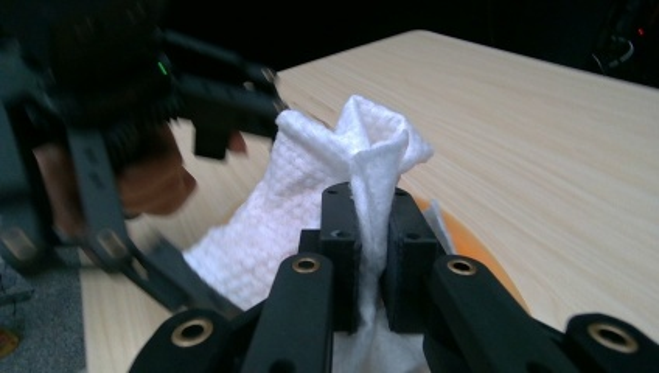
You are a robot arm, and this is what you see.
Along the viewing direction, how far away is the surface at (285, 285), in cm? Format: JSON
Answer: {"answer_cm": 6.3}
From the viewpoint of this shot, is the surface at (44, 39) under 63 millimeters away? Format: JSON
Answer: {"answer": false}
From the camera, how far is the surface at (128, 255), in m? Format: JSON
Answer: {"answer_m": 0.111}
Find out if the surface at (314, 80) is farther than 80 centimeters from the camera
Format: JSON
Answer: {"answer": false}
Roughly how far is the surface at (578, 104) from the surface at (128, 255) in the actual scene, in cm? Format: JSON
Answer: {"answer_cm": 45.8}
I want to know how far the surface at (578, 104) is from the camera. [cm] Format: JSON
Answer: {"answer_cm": 38.2}
